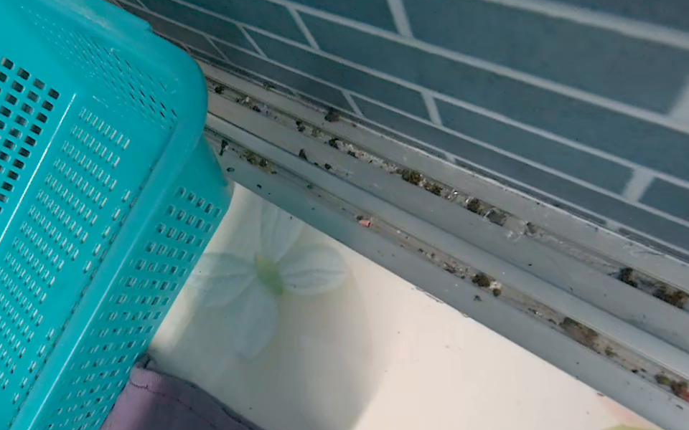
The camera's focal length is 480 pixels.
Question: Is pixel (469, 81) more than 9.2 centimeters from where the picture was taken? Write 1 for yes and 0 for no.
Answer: 1

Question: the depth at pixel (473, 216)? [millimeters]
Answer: About 332 millimeters.

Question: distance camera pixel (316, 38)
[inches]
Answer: I'd estimate 10.5 inches.

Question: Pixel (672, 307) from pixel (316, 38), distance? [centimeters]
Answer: I'd say 22.3 centimeters.

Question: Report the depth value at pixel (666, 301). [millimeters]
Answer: 298 millimeters.

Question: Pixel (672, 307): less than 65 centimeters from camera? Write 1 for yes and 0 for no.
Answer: 1

